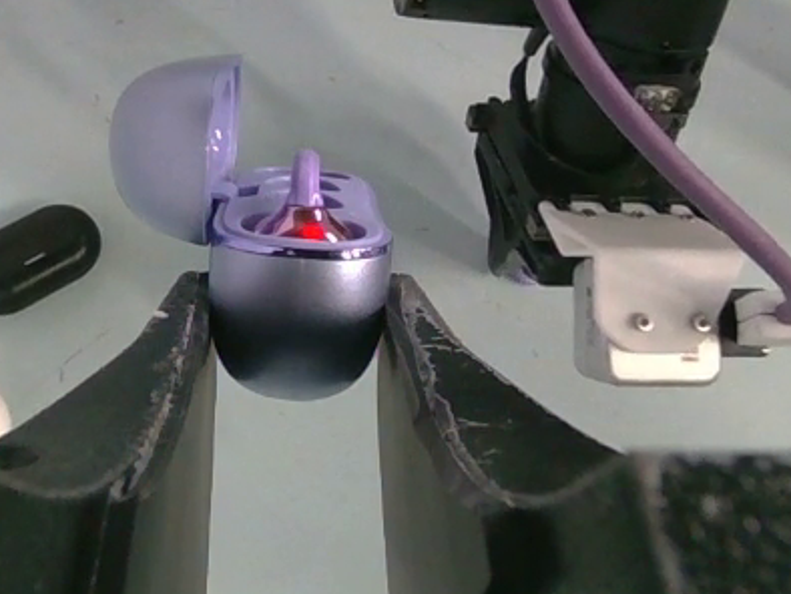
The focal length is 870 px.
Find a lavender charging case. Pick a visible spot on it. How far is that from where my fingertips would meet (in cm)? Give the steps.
Where the fingertips would meet: pixel (307, 294), depth ~ 14.9 cm
Lavender charging case: pixel (296, 287), depth ~ 12.0 cm
Ahead = object depth - fingertip depth = 12.0 - 14.9 = -2.9 cm
Right of the fingertips ~ -0.1 cm
Down from the fingertips ~ -0.5 cm
Total distance = sqrt(ahead**2 + right**2 + down**2) = sqrt((-2.9)**2 + (-0.1)**2 + (-0.5)**2) = 2.9 cm
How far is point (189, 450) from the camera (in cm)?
8.8
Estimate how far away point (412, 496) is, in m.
0.09
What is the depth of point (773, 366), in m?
0.44
